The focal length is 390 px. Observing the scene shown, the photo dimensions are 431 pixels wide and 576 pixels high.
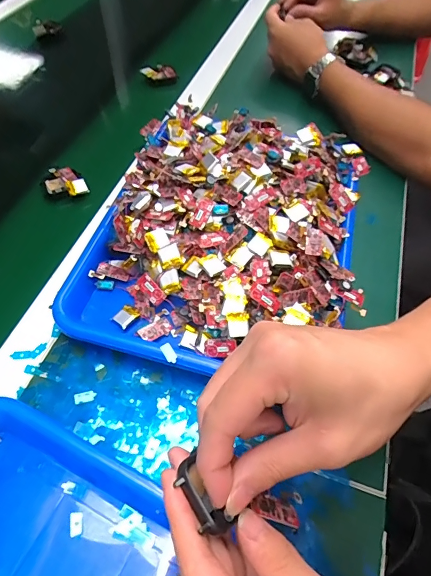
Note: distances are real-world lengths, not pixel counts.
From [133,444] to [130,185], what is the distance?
252 millimetres

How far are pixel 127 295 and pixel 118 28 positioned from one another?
106.9 centimetres

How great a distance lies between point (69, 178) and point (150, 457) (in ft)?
1.10

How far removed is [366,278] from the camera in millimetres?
432

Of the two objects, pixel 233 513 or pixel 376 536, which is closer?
pixel 233 513

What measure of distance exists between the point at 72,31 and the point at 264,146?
1.00 meters

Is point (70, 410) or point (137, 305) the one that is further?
point (137, 305)

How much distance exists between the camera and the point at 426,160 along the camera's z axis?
1.515ft

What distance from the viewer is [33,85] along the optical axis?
48.96 inches

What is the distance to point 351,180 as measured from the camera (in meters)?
0.45

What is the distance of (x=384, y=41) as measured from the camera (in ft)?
2.50

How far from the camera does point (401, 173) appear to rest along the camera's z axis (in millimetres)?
505

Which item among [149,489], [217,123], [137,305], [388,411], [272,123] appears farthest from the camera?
[217,123]

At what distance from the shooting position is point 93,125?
1.36 m

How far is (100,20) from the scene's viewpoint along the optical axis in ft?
3.53

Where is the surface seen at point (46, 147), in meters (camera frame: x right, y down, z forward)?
(-0.613, -0.507, 1.413)

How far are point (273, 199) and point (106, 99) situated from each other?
1123 millimetres

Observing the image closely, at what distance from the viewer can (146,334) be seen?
34.4 centimetres

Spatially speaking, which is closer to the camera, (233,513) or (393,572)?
(233,513)

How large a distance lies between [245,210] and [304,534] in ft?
0.89

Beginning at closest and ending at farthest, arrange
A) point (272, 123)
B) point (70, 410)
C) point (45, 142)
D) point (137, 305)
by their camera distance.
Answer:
point (70, 410) < point (137, 305) < point (272, 123) < point (45, 142)

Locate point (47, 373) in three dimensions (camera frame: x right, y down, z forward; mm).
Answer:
(-145, 74, 337)

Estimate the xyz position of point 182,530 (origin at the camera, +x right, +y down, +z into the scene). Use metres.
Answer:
(-0.015, 0.110, 0.177)
